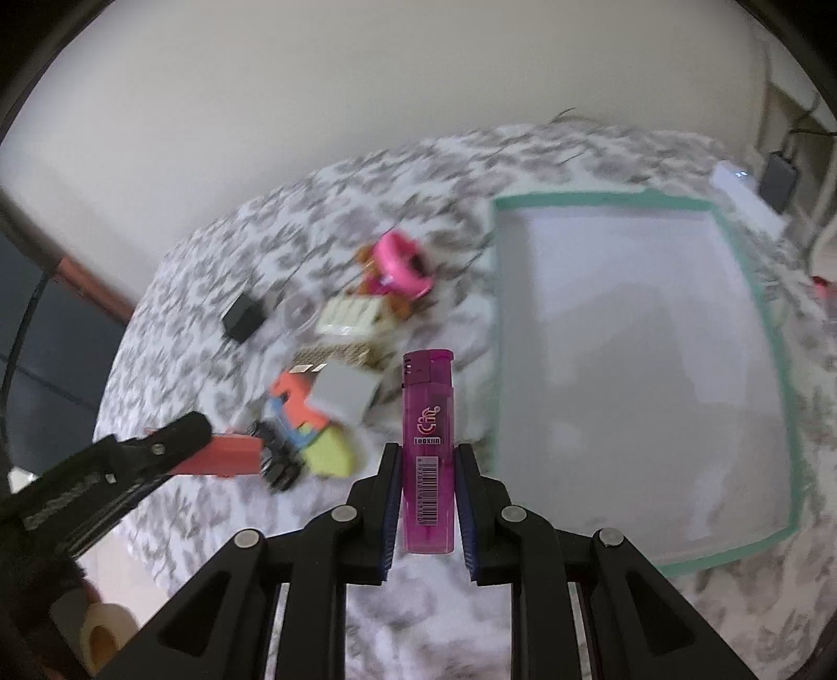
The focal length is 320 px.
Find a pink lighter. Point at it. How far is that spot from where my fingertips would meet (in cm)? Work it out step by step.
Where the fingertips would meet: at (427, 457), depth ≈ 12.9 cm
Pink lighter: at (428, 383), depth ≈ 12.3 cm
Ahead = object depth − fingertip depth = 12.3 − 12.9 = -0.6 cm
Right of the fingertips ≈ 0.0 cm
Down from the fingertips ≈ -3.1 cm
Total distance = √(ahead² + right² + down²) = √((-0.6)² + 0.0² + (-3.1)²) = 3.2 cm
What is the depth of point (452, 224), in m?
0.30
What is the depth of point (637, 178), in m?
0.25
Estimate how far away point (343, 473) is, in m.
0.22
